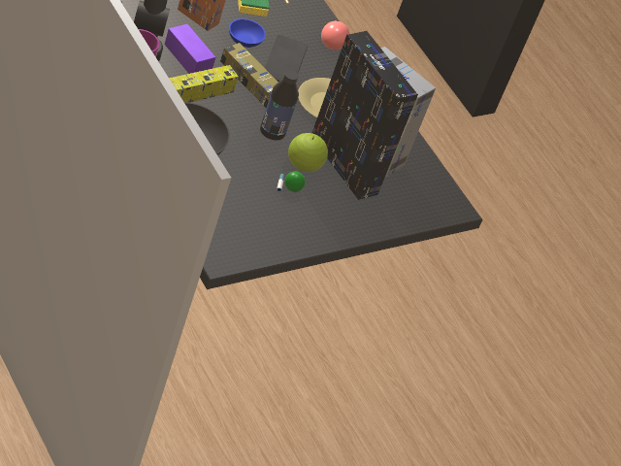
Q1. distance from camera to the box located at (364, 114)? (Unit: cm) No need to be exact. Write numbers in words.
A1. Three hundred sixty-four centimetres

Q2. distance from camera to the block located at (189, 49)? (Unit: cm) No need to be exact. Write numbers in words.
A2. Three hundred eighty-five centimetres

Q3. distance from camera to the bottle located at (280, 107)? (Unit: cm) No need to be exact. Write numbers in words.
A3. Three hundred seventy-three centimetres

Q4. distance from camera to the surface at (425, 105)? (Unit: cm) No need to be exact. Write numbers in words.
A4. Three hundred seventy centimetres

Q5. distance from camera to the surface at (372, 5)? (Unit: cm) No need to be exact. Write numbers in words.
A5. Five hundred seventy-eight centimetres

Q6. distance from camera to the surface at (207, 457)? (Unit: cm) No need to be exact. Write numbers in words.
A6. Four hundred thirty-six centimetres

Q7. How far is the block located at (189, 49) located from the box located at (364, 114)? (Unit: cm) No need to be exact. Write numbers in words.
A7. Forty-five centimetres

